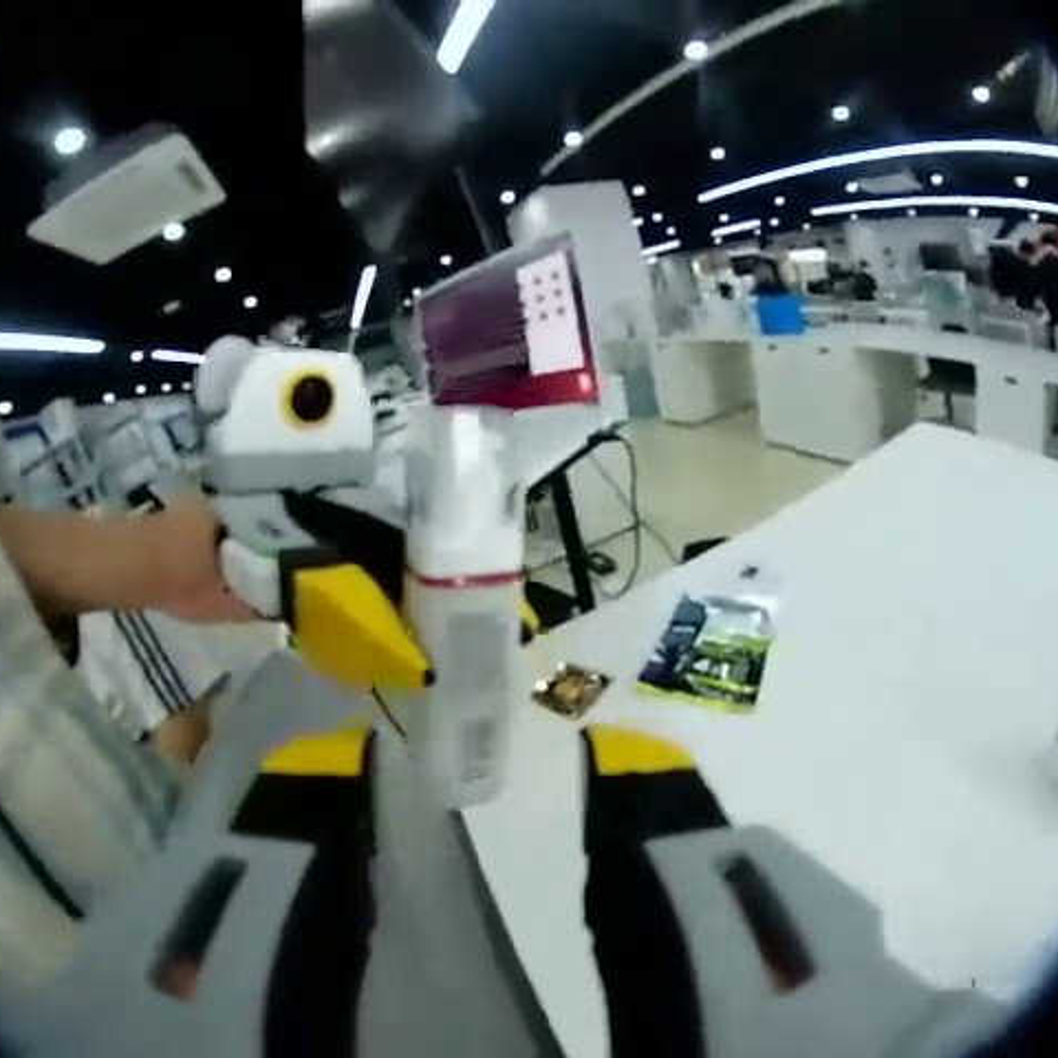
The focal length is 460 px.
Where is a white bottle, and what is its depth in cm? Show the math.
Location: (466, 534)
Opposite edges: (404, 608), (519, 608)
Size in pixels = 519 - 404 = 115 px
Actual size: about 2.8 cm
Depth = focal length * actual size / size in pixels = 460 * 2.8 / 115 = 11.2 cm
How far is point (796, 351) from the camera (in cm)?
207.4
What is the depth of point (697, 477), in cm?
251.8
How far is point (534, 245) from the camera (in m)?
0.499
